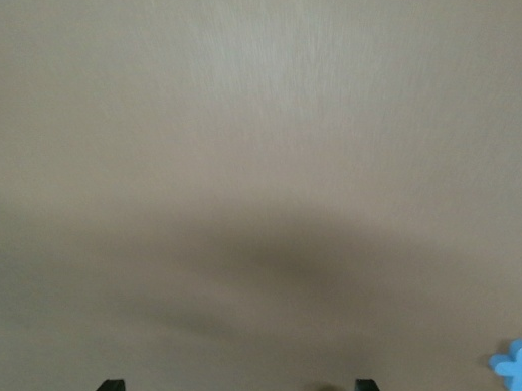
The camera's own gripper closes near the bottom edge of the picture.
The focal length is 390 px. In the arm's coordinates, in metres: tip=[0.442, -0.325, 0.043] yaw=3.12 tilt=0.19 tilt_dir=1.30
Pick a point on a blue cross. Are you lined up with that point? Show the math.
Blue cross: at (518, 367)
Going straight down, the gripper lands at: (250, 330)
Gap right in the image ≈ 0.140 m
Gap up in the image ≈ -0.016 m
Image right, in the arm's axes = (cos(yaw), sin(yaw)) = (cos(3.12), sin(3.12)) = (-1.000, 0.022)
Image up, in the arm's axes = (-sin(yaw), cos(yaw)) = (-0.022, -1.000)
Move = gap right × image right + gap up × image up = 0.140 × (-1.000, 0.022) + (-0.016) × (-0.022, -1.000) = (-0.140, 0.019) m
Target = tip + move = (0.442, -0.325) + (-0.140, 0.019) = (0.302, -0.306) m
Length of the move = √((-0.140)² + 0.019²) = 0.141 m
Lined up (within 0.02 m)? 0.141 ≥ 0.02, so no
